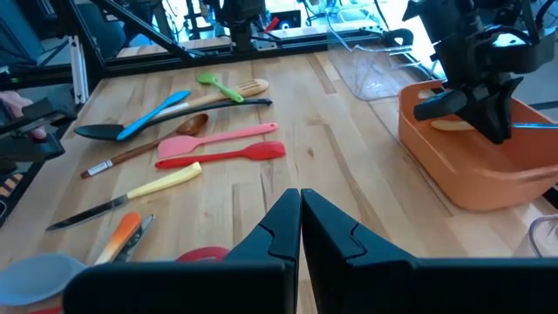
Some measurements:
Would pulling the pink spatula @ (x=177, y=145) to the right bring it closer to the centre of the photo? Yes.
Starting from the centre of the picture, which direction leads toward the pink spatula @ (x=177, y=145), left or right? Left.
